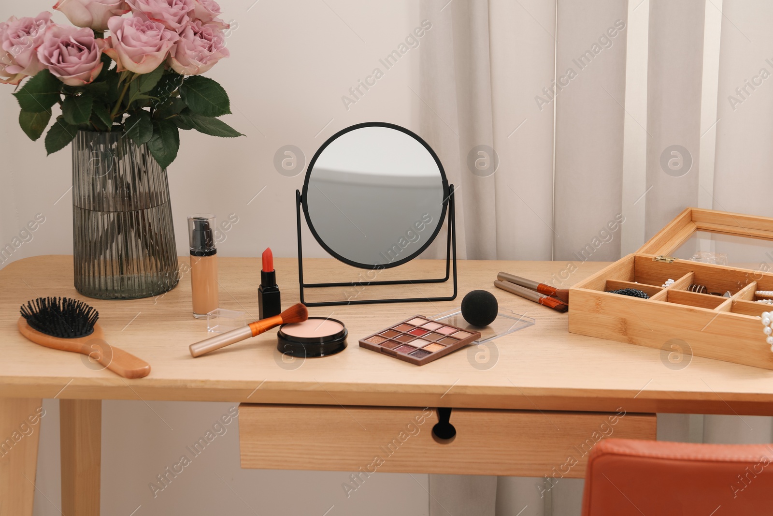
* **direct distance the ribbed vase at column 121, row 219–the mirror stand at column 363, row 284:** 29.5 centimeters
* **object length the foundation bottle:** 11.4 centimeters
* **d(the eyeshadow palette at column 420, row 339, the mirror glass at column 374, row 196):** 22.1 centimeters
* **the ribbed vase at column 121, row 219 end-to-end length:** 19.1 centimeters
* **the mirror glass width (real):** 17.3 centimeters
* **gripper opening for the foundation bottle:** 2.8 centimeters
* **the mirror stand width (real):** 18.0 centimeters
